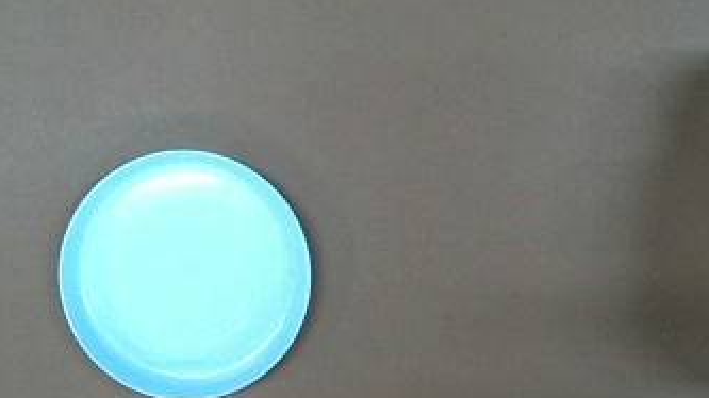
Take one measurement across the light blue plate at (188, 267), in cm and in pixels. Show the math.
Real span ~ 18.5 cm
Edges: (60, 276), (309, 276)
Apparent span = 309 - 60 = 249 px
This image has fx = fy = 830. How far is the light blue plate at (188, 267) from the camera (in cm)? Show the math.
Distance = focal length * real span / apparent span = 830 * 18.5 / 249 = 61.7 cm
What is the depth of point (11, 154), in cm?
61.9
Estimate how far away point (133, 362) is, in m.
0.62
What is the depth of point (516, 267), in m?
0.63
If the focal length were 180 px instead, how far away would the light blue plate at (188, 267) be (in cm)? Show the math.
Distance = focal length * real span / apparent span = 180 * 18.5 / 249 = 13.4 cm
